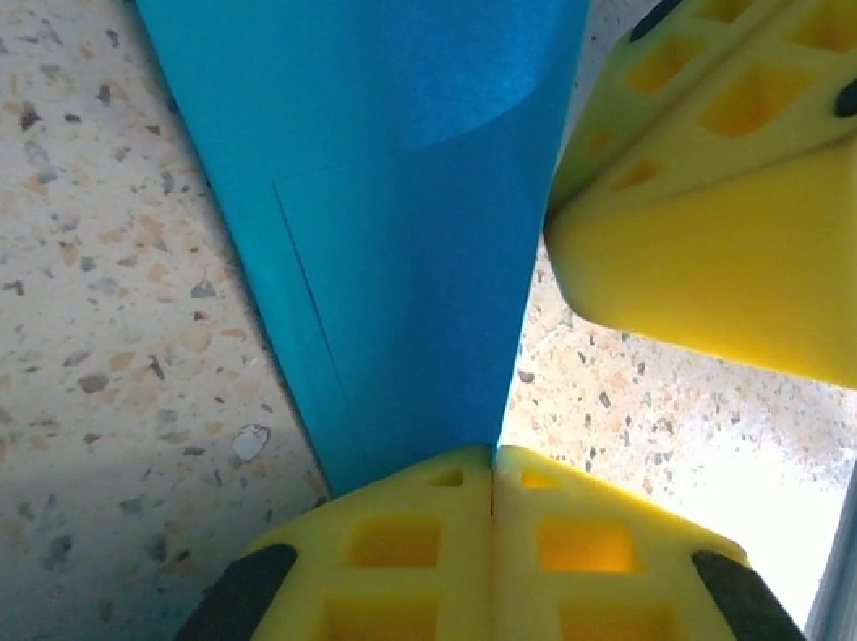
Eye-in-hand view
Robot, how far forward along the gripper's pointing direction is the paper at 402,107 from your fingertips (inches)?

1.3 in

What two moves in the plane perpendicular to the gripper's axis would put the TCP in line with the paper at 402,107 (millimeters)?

15 mm to the left; 48 mm up

